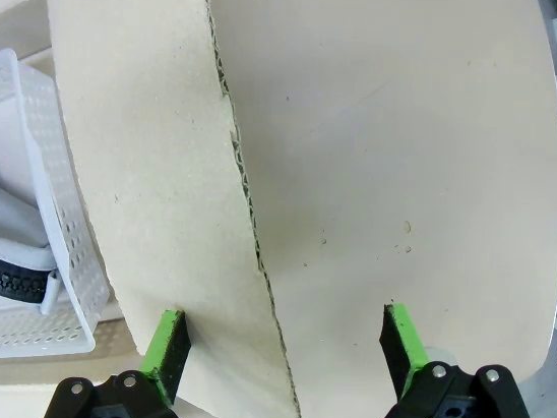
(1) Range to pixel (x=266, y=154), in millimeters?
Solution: 284
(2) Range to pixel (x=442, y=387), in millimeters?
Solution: 86
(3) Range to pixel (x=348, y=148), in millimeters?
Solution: 290
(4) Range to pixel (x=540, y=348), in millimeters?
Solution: 377
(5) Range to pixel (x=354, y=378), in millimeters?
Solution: 343
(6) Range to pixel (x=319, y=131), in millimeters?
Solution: 284
